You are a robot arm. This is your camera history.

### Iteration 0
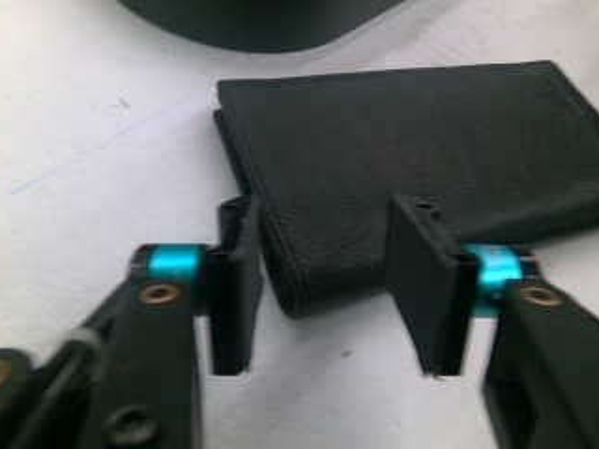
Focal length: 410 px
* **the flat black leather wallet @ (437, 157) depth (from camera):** 164 millimeters
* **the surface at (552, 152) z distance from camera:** 182 millimeters

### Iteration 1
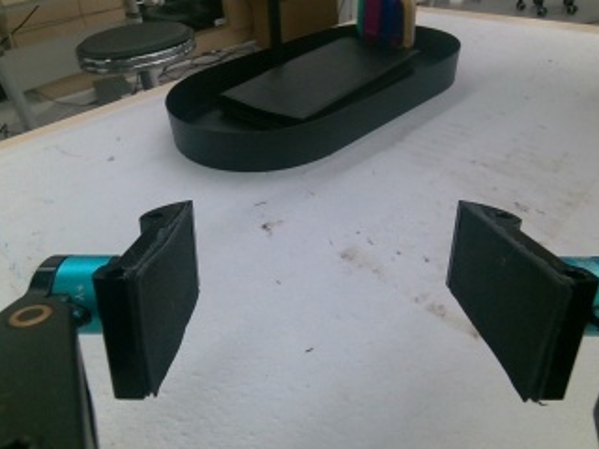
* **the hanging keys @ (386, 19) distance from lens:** 408 millimeters
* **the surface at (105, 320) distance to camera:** 75 millimeters
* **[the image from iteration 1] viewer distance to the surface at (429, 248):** 213 millimeters
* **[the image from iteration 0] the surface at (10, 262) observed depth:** 120 millimeters
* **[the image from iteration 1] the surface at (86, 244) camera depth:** 231 millimeters
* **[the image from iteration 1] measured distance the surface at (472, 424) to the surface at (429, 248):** 91 millimeters
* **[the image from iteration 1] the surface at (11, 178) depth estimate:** 296 millimeters
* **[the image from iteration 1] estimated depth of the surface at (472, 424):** 143 millimeters
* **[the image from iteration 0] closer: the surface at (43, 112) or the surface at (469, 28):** The surface at (43, 112)
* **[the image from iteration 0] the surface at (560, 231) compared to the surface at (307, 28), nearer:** The surface at (560, 231)
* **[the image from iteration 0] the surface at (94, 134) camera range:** 150 millimeters
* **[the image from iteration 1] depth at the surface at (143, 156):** 310 millimeters
